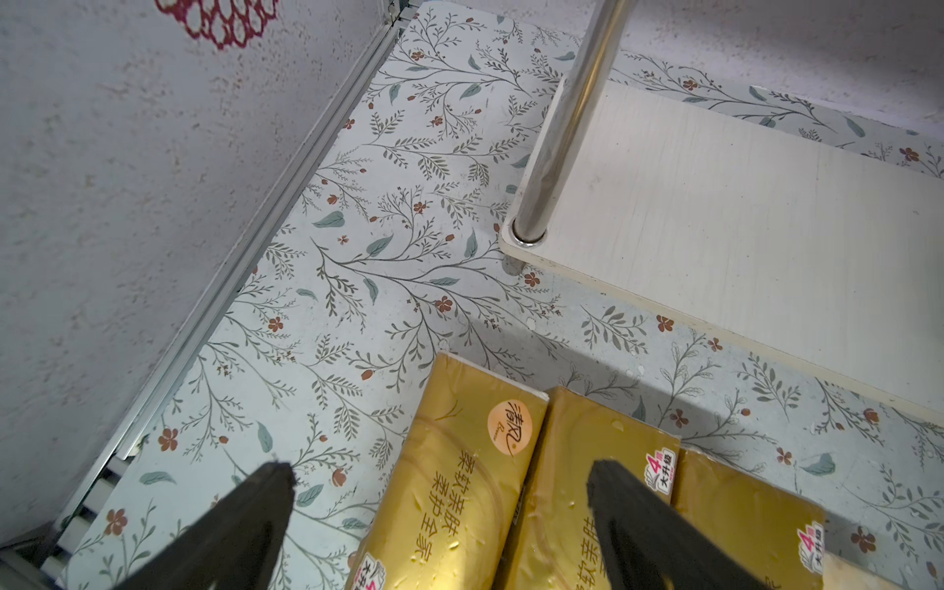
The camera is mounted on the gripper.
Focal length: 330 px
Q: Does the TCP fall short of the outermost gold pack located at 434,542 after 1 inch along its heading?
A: Yes
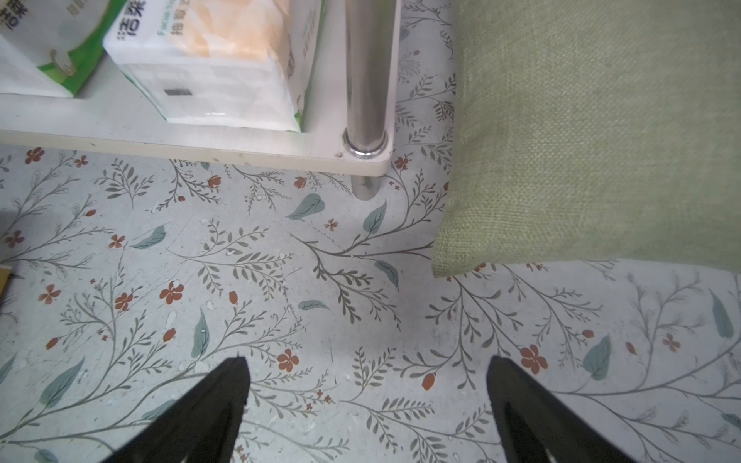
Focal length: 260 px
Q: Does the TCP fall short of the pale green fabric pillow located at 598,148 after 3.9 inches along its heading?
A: No
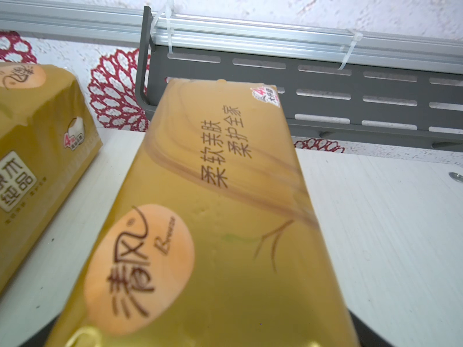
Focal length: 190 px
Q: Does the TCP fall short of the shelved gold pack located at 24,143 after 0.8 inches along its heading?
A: Yes
